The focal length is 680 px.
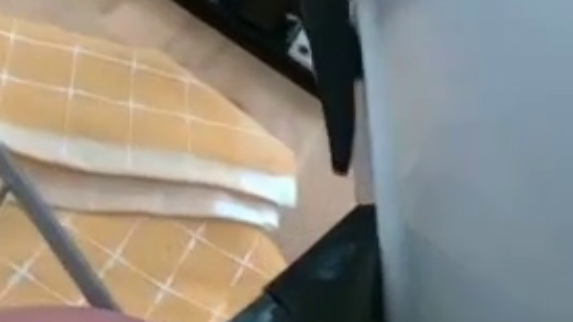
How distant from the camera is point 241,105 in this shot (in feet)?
1.67

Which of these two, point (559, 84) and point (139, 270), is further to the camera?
point (139, 270)

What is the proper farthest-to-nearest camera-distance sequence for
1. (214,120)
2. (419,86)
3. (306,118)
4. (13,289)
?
(306,118), (214,120), (13,289), (419,86)

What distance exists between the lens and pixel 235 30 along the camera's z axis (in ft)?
1.78

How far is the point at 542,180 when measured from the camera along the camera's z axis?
6.4 cm

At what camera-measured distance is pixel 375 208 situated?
0.327ft

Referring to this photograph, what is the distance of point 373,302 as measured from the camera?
0.09 metres

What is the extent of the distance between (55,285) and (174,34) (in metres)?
0.24

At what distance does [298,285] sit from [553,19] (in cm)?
3.9

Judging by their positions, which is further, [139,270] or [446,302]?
[139,270]

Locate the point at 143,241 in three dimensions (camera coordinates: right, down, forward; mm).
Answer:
(-74, 42, 380)

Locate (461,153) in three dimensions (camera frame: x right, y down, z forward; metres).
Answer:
(0.020, -0.001, 0.077)

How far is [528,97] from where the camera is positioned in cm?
6.7

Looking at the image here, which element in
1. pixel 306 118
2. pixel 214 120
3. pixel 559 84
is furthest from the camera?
pixel 306 118

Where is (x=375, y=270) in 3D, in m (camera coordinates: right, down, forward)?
(0.012, 0.014, 0.087)

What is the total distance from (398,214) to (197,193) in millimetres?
322

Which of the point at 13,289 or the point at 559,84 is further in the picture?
the point at 13,289

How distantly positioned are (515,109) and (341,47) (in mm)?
105

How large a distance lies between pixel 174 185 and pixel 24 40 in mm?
120

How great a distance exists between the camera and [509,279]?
67 millimetres

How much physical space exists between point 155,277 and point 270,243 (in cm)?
7.5

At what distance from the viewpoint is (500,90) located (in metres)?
0.07

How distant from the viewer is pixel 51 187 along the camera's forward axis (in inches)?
14.74
